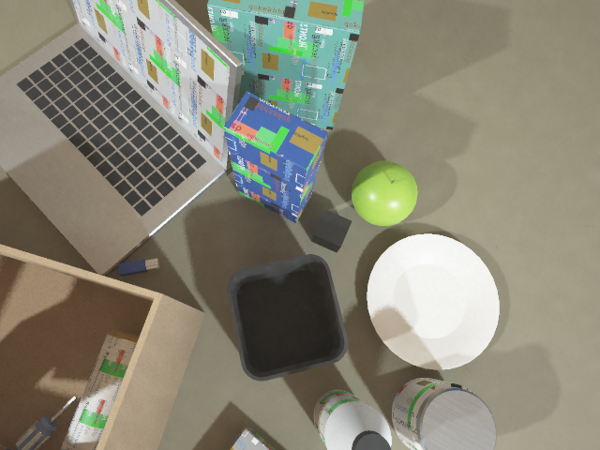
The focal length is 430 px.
Q: Let me know the depth of the jar located at 442,417.
1) 0.435 metres 2) 0.252 metres 3) 0.146 metres 4) 0.750 metres
A: 1
Q: How far back from the lens is the surface at 139,108?
1) 0.270 metres 2) 0.598 metres 3) 0.402 metres 4) 0.182 metres
A: 2
Q: distance camera the box located at 292,51
1) 0.469 metres 2) 0.876 metres
A: 1
Q: the laptop located at 119,124 further from lens than the surface at 157,404
1) Yes 2) No
A: 1
Q: Give me the range from the camera to the cube located at 331,231.
1) 0.286 metres 2) 0.544 metres
A: 2
